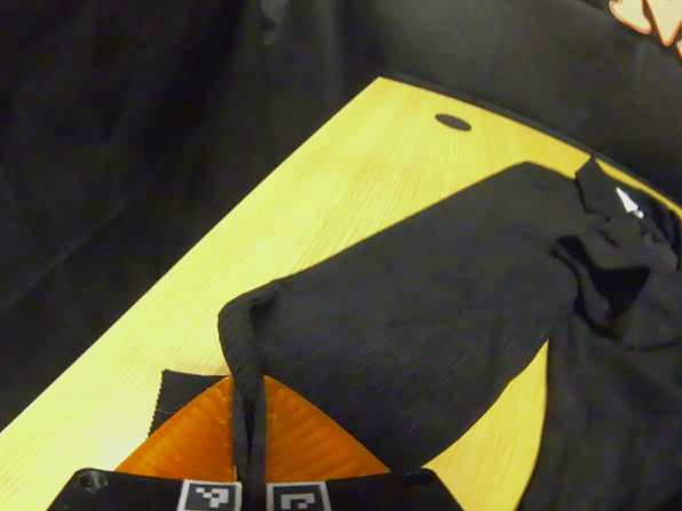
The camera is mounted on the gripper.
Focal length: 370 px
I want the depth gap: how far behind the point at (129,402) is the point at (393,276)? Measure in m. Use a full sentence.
The difference in camera distance, the point at (393,276) minus the point at (129,402), is 0.090 metres.

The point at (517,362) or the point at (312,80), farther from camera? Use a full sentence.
Looking at the point at (517,362) and the point at (312,80), the one further back is the point at (312,80).

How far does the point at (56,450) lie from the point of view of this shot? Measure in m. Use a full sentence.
From the viewpoint of this photo, the point at (56,450) is 0.094 metres away.

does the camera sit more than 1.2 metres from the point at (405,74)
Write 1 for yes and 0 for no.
0

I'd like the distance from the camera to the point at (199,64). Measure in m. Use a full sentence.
In this image, the depth of the point at (199,64) is roughly 0.454 metres.

